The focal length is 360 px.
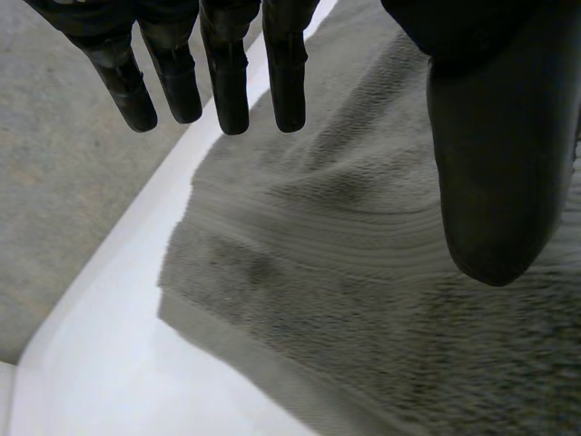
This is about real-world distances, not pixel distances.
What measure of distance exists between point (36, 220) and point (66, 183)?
0.07 m

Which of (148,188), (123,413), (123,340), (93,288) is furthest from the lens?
(148,188)

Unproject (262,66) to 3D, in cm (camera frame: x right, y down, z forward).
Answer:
(-4.6, -25.1, 57.7)

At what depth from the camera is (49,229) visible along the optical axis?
56.4 cm

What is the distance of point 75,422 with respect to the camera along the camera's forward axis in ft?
1.03

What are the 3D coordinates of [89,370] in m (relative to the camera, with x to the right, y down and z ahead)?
(-0.206, 0.152, 0.360)

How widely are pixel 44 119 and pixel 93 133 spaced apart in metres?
0.07

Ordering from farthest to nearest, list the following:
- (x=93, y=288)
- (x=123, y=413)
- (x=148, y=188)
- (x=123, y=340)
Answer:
(x=148, y=188) → (x=93, y=288) → (x=123, y=340) → (x=123, y=413)

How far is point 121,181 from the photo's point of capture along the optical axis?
614mm

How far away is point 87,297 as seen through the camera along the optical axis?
1.629 ft

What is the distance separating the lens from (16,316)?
1.821 feet

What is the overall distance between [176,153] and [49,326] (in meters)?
0.34

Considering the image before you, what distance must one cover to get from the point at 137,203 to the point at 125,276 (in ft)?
0.64

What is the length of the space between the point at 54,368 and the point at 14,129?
350mm

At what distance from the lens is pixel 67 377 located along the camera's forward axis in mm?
387

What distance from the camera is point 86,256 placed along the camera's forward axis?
1.964 ft

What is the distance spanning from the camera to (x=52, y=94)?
542mm

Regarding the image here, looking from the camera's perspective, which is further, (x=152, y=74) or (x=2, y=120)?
(x=152, y=74)

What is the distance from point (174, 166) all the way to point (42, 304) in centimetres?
31.0

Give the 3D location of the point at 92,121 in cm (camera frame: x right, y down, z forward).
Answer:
(-32.5, -16.3, 57.8)

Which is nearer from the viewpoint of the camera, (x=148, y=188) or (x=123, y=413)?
(x=123, y=413)

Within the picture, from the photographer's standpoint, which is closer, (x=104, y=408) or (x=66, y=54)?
(x=104, y=408)

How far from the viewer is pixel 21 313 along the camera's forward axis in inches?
21.99
